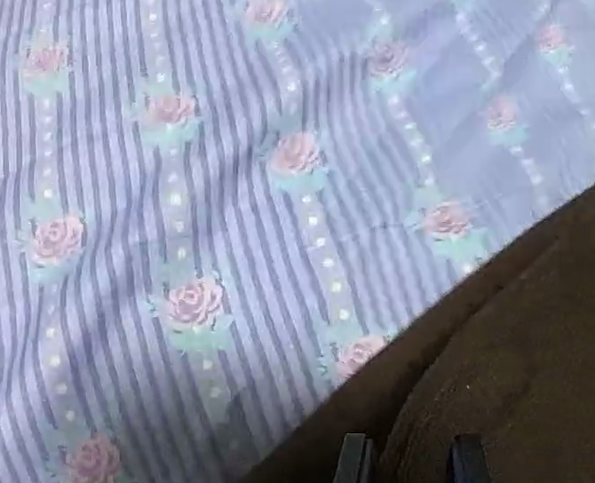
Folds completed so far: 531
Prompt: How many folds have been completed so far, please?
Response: 531 folds.

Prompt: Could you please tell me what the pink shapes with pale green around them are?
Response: They are printed roses with leaves, part of a fabric pattern.

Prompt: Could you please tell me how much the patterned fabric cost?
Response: Sorry, the photo can't tell me that.

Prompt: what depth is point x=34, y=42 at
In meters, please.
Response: 0.220

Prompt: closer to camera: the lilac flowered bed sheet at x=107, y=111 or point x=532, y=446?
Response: point x=532, y=446

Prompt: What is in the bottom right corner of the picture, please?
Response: It is a dark brown, soft-looking piece of material, possibly a blanket or other fabric.

